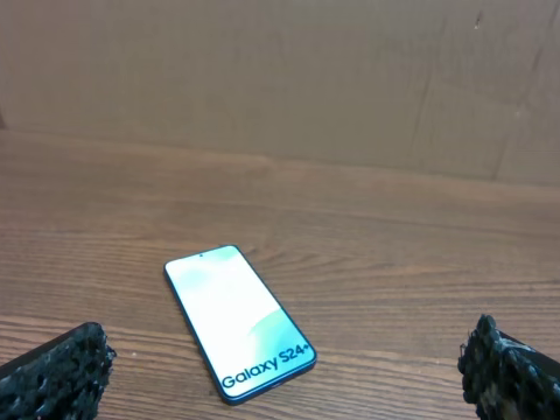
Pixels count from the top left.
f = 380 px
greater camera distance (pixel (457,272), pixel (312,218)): pixel (312,218)
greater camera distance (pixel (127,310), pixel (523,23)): pixel (523,23)
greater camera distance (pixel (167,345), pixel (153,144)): pixel (153,144)
